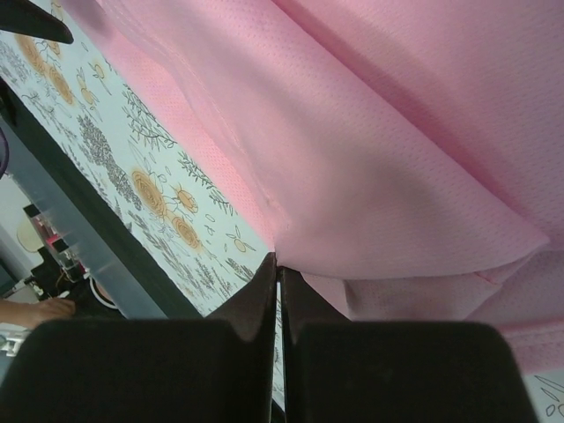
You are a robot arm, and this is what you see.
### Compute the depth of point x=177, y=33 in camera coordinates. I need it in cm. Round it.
Looks like 12 cm.

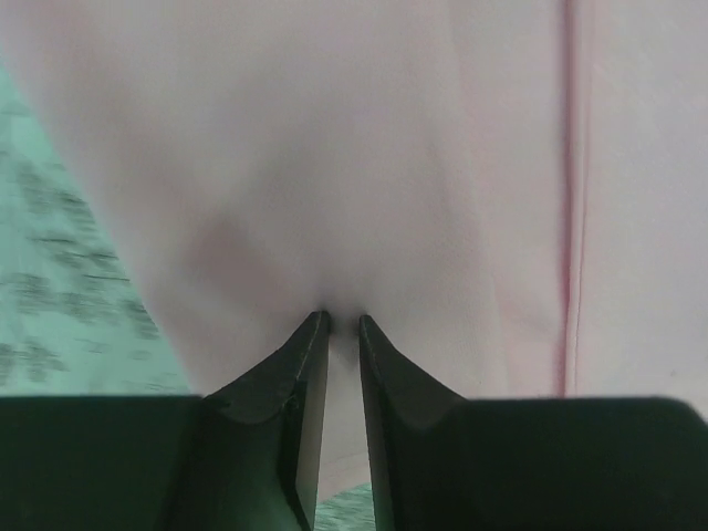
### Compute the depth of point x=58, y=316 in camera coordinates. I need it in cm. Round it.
Looks like 15 cm.

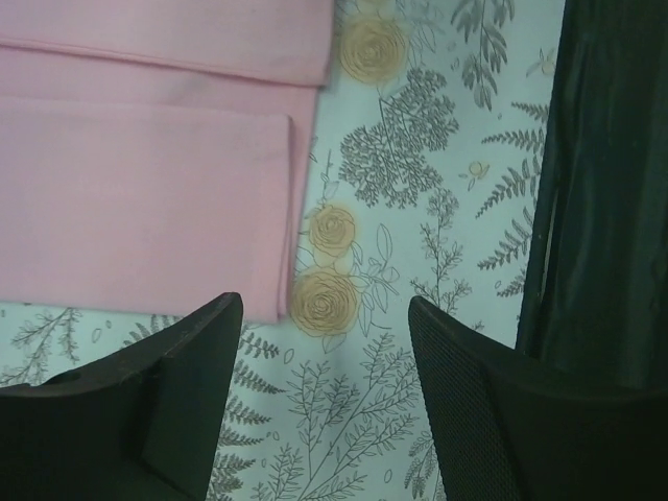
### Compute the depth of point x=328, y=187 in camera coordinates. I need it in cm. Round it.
Looks like 23 cm.

